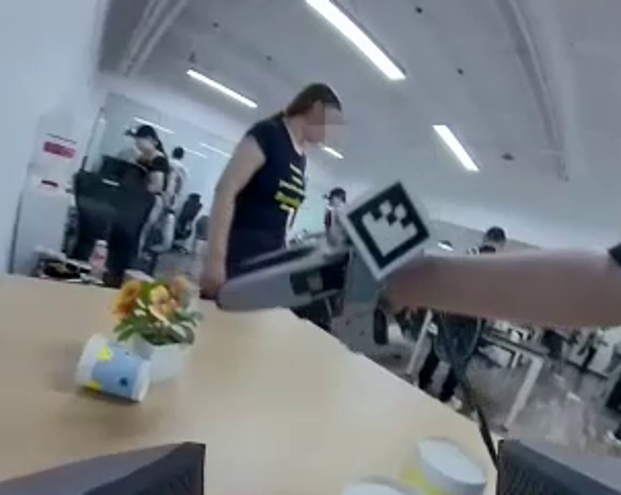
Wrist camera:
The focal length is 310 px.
The estimated depth of the spot at (x=428, y=64) from the camera is 363.3 centimeters.
The estimated depth of the spot at (x=179, y=430) from the camera is 33.8 centimeters.
The estimated depth of the spot at (x=406, y=226) from the camera is 23.7 centimeters.
The estimated depth of the spot at (x=531, y=446) from the camera is 6.1 centimeters.
The estimated depth of the spot at (x=465, y=17) from the camera is 261.9 centimeters.
The estimated depth of the spot at (x=558, y=74) from the camera is 249.8 centimeters.
The estimated depth of the spot at (x=81, y=442) from the camera is 25.9 centimeters.
A straight line from the spot at (x=428, y=64) to the spot at (x=465, y=17) would be 101.4 centimeters long.
